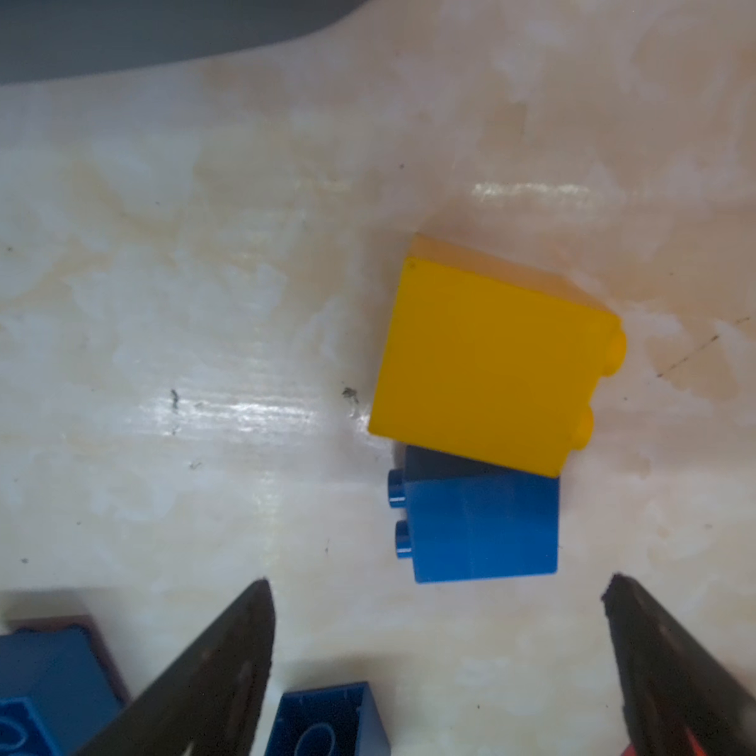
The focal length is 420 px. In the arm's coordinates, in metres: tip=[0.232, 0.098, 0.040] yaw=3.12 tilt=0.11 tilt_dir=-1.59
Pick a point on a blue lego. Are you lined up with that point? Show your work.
Blue lego: at (479, 528)
Where the gripper would land: (435, 549)
Error right in the picture ~ 0.011 m
Error up in the picture ~ 0.005 m
Picture right, in the arm's axes = (cos(yaw), sin(yaw)) = (cos(3.12), sin(3.12)) = (-1.000, 0.022)
Picture up, in the arm's axes = (-sin(yaw), cos(yaw)) = (-0.022, -1.000)
Move = error right * picture right + error up * picture up = 0.011 * (-1.000, 0.022) + 0.005 * (-0.022, -1.000) = (-0.011, -0.005) m
Target = tip + move = (0.232, 0.098) + (-0.011, -0.005) = (0.221, 0.093) m
Length of the move = sqrt((-0.011)**2 + (-0.005)**2) = 0.012 m
Lined up (within 0.02 m)? 0.012 < 0.02, so yes
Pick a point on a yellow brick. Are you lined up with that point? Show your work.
Yellow brick: at (504, 344)
Where the gripper would land: (435, 549)
Error right in the picture ~ 0.012 m
Error up in the picture ~ 0.057 m
Picture right, in the arm's axes = (cos(yaw), sin(yaw)) = (cos(3.12), sin(3.12)) = (-1.000, 0.022)
Picture up, in the arm's axes = (-sin(yaw), cos(yaw)) = (-0.022, -1.000)
Move = error right * picture right + error up * picture up = 0.012 * (-1.000, 0.022) + 0.057 * (-0.022, -1.000) = (-0.013, -0.057) m
Target = tip + move = (0.232, 0.098) + (-0.013, -0.057) = (0.219, 0.041) m
Length of the move = sqrt((-0.013)**2 + (-0.057)**2) = 0.058 m
Lined up (within 0.02 m)? 0.058 >= 0.02, so no
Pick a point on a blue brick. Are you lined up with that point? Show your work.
Blue brick: at (327, 722)
Where the gripper would land: (435, 549)
Error right in the picture ~ -0.036 m
Error up in the picture ~ -0.080 m
Picture right, in the arm's axes = (cos(yaw), sin(yaw)) = (cos(3.12), sin(3.12)) = (-1.000, 0.022)
Picture up, in the arm's axes = (-sin(yaw), cos(yaw)) = (-0.022, -1.000)
Move = error right * picture right + error up * picture up = -0.036 * (-1.000, 0.022) + (-0.080) * (-0.022, -1.000) = (0.038, 0.079) m
Target = tip + move = (0.232, 0.098) + (0.038, 0.079) = (0.270, 0.177) m
Length of the move = sqrt(0.038**2 + 0.079**2) = 0.088 m
Lined up (within 0.02 m)? 0.088 >= 0.02, so no
